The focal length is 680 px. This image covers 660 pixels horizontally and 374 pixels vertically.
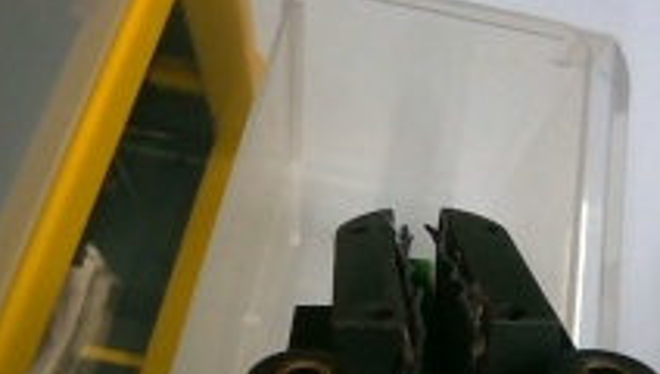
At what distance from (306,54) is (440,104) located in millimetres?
39

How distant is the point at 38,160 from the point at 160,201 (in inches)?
4.46

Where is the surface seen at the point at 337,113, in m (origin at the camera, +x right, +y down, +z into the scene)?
(0.003, -0.021, 0.201)

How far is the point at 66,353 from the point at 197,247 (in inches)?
1.96

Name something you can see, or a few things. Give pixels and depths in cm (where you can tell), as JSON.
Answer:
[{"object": "yellow organizer", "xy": [207, 107], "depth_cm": 22.0}, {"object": "clear plastic drawer", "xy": [565, 185]}]

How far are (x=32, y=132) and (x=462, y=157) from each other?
0.442 feet

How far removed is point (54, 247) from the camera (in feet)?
0.366

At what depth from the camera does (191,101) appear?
22.1 cm

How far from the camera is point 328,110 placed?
200 mm

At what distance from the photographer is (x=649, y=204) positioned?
248mm

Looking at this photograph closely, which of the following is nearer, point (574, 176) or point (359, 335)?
point (359, 335)

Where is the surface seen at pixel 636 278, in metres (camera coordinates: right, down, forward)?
(0.109, 0.033, 0.234)

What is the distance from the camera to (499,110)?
18.6 cm

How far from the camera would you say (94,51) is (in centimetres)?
12.1

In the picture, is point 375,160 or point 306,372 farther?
point 375,160

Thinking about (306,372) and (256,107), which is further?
(256,107)

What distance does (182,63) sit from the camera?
206mm

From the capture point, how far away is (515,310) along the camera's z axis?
7.8 cm
